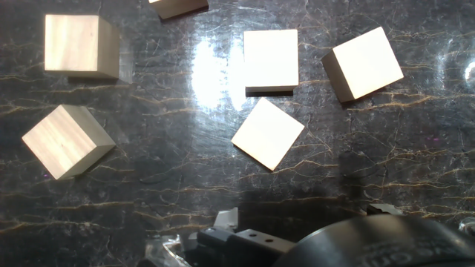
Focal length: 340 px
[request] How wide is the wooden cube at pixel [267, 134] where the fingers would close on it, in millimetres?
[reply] 56
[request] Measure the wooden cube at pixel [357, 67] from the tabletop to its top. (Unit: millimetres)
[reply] 58
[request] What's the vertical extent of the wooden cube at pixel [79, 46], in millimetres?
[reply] 63
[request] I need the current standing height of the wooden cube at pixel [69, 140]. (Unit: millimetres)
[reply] 59
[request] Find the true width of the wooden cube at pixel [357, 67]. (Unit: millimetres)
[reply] 76
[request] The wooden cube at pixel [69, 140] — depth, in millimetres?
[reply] 368
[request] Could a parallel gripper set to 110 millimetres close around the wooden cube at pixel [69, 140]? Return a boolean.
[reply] true
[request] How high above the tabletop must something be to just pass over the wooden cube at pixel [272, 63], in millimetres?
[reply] 57
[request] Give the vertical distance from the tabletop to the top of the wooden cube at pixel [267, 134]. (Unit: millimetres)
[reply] 61
